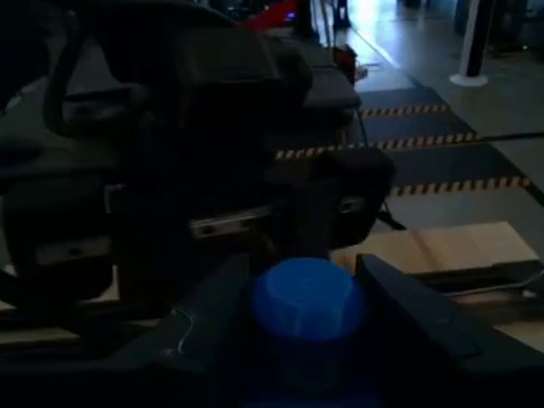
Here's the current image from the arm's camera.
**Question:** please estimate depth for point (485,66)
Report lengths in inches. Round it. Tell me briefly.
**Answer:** Point (485,66) is at a depth of 154 in.

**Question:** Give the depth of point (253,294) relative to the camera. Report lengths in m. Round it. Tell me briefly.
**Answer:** The camera is separated from point (253,294) by 0.09 m.

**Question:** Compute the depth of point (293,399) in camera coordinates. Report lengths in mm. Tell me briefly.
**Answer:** Point (293,399) lies at roughly 83 mm from the camera.

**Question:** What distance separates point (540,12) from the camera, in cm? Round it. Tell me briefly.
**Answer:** Along the camera's viewing axis, point (540,12) is 434 cm out.

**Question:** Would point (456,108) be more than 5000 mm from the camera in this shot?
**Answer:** No

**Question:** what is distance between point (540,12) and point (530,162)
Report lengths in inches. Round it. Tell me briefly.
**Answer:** The actual distance between point (540,12) and point (530,162) is close to 111 in.

